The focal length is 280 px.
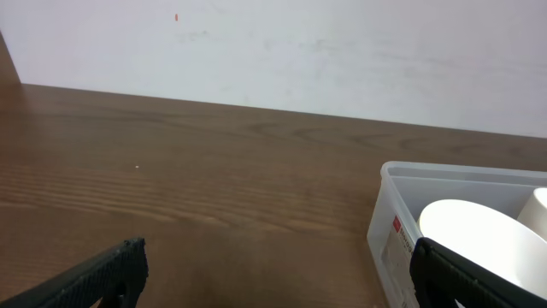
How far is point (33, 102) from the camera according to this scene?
533 millimetres

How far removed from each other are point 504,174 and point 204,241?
321 millimetres

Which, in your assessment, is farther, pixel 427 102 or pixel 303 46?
pixel 427 102

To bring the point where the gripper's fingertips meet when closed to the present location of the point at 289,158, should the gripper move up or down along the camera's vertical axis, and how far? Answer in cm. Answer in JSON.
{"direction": "up", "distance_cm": 2.7}

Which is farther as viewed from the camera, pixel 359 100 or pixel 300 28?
pixel 359 100

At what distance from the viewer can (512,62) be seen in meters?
0.54

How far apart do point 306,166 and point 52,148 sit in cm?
38.6

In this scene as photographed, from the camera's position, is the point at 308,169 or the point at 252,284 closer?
the point at 252,284

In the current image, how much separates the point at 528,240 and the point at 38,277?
0.44 meters

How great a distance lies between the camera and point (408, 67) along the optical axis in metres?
0.55

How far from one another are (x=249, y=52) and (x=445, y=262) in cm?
53.2

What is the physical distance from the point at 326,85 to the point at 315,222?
33.2cm

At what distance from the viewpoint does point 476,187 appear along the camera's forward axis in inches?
11.37

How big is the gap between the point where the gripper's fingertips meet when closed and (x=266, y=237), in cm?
22.5

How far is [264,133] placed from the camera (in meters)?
0.52

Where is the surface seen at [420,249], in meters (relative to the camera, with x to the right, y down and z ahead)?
(0.047, 0.031, 0.089)

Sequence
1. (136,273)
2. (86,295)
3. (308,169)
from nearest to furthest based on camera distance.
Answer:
(86,295), (136,273), (308,169)

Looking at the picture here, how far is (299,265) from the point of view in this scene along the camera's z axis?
0.28 metres

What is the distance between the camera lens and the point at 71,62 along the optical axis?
0.57 meters

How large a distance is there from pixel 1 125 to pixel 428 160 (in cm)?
72.5

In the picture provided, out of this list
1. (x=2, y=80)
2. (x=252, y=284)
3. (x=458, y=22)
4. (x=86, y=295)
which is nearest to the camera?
(x=86, y=295)

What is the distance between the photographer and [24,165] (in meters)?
0.37

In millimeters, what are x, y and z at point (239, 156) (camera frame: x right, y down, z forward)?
(-57, 3, 446)

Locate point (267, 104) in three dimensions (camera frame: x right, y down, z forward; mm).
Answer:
(-16, -108, 603)

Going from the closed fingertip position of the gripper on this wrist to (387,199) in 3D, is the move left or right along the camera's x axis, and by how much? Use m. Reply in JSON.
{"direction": "right", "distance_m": 0.106}

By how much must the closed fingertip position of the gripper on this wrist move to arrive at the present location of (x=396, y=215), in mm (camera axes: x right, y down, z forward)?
(105, 18, 142)

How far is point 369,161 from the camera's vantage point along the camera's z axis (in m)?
0.47
